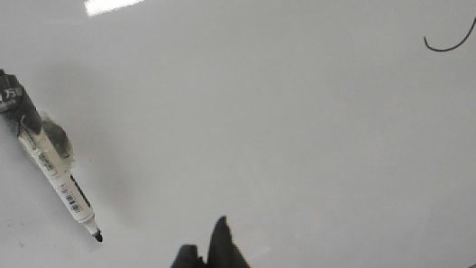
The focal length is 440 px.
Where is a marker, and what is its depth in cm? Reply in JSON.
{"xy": [42, 138], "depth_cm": 29.0}
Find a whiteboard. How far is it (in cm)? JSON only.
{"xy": [288, 106], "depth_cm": 36.1}
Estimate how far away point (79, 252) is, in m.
0.35
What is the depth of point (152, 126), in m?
0.33
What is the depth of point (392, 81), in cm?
38.2
